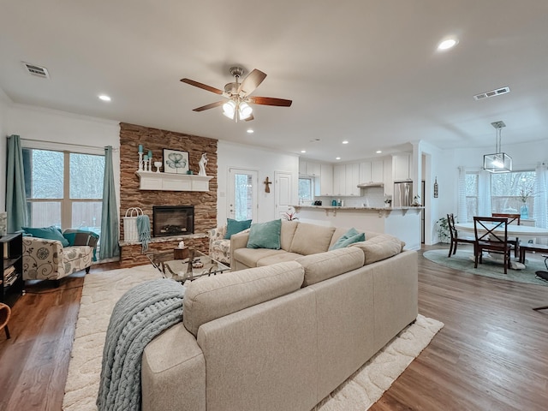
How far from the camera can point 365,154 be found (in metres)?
7.48

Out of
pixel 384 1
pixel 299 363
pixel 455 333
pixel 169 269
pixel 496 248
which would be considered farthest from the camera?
pixel 496 248

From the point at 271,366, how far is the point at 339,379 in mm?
658

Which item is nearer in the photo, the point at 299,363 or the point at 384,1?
the point at 299,363

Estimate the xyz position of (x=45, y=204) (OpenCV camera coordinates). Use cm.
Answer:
(-390, -2, 412)

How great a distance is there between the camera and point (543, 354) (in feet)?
6.23

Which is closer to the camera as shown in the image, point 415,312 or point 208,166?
point 415,312

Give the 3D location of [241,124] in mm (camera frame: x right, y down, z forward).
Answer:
(-635, -1600, 4770)

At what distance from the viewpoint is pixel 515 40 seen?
2166 millimetres

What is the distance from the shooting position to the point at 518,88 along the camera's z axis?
3064mm

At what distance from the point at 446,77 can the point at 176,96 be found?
3.46 metres

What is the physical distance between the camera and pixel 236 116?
3016mm

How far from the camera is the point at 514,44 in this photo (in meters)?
2.21

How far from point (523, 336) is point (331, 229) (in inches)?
78.6

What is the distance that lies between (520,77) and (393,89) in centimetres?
134

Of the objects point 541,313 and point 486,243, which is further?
point 486,243

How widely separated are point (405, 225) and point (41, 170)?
714cm

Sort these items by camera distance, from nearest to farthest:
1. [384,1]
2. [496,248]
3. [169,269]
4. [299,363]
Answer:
[299,363] < [384,1] < [169,269] < [496,248]

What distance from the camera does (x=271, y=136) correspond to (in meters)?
5.61

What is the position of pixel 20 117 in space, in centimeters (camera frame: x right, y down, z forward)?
(-406, -141, 387)

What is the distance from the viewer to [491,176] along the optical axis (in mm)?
6465

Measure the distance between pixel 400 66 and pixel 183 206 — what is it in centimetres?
472

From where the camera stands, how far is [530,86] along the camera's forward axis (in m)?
3.00
